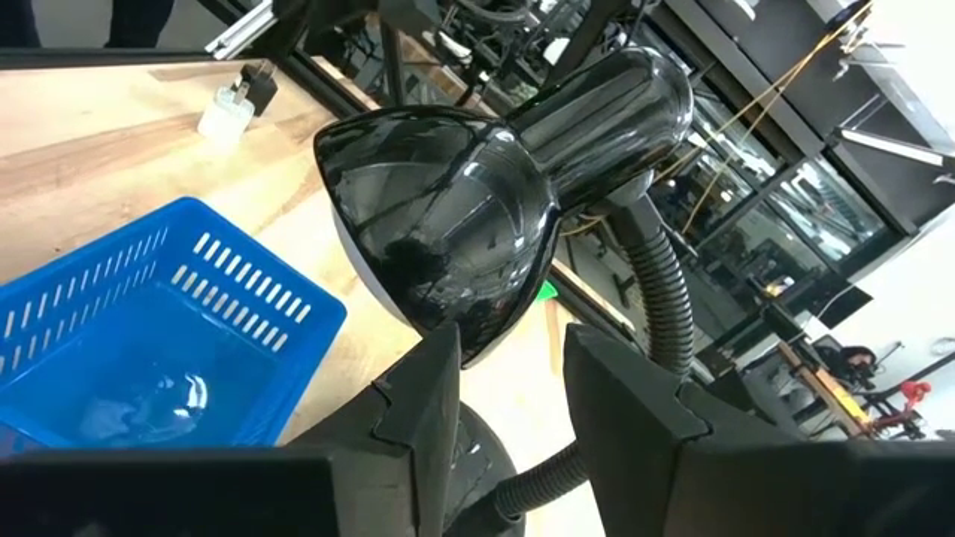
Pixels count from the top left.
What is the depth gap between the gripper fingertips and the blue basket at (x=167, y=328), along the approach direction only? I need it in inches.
5.7 in

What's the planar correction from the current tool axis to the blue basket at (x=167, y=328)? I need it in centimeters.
left: 18.4 cm, down: 7.3 cm

